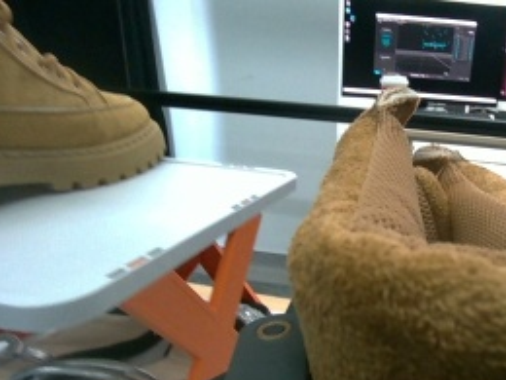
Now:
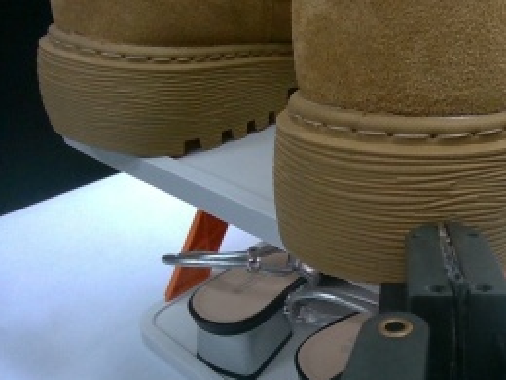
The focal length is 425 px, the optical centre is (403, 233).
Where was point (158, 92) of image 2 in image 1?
out of view
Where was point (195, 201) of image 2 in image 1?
out of view
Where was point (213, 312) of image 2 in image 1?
out of view
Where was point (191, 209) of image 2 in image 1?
out of view
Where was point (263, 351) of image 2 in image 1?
out of view
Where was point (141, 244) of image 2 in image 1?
out of view
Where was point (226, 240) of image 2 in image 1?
out of view
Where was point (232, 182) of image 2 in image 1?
out of view
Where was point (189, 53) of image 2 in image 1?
out of view
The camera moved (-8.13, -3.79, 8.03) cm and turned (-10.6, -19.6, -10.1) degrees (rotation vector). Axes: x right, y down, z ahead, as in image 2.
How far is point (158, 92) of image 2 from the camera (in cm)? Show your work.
Same point in image 1: out of view, so can't triangulate
Depth by eye ≈ 17.9 cm
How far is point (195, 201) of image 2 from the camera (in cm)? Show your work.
Same point in image 1: out of view, so can't triangulate
Depth by eye ≈ 18.0 cm
